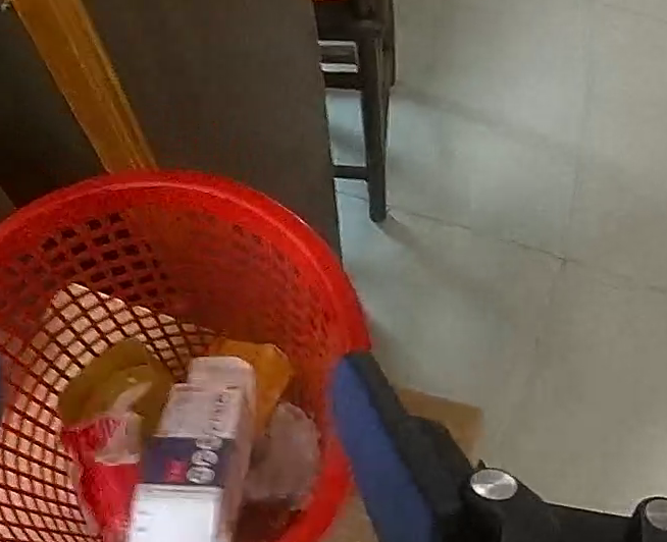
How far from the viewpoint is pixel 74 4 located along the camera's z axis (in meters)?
0.28

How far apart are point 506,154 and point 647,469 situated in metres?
0.68

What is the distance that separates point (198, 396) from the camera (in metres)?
0.29

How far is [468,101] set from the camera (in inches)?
52.48

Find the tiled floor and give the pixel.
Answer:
[636, 102]

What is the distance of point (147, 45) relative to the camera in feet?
1.15

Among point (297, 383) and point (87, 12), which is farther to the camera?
point (297, 383)

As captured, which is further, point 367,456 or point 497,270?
point 497,270

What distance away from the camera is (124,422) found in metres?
0.30

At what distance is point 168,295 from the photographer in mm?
339

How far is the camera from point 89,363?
0.34 m

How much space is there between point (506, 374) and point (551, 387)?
0.279 feet

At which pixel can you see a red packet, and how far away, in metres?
[111,474], 0.277 metres

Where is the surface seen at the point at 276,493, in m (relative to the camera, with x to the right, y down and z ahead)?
(-0.025, 0.120, 0.323)

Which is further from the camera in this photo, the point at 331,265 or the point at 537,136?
the point at 537,136

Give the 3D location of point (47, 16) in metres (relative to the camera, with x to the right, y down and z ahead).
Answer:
(-0.147, -0.135, 0.286)

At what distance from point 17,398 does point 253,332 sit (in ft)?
0.44

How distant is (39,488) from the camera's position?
0.29 meters

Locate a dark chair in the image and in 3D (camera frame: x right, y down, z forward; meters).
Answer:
(351, 20), at (0.034, -0.323, 0.779)

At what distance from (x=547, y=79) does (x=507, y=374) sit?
70.4cm
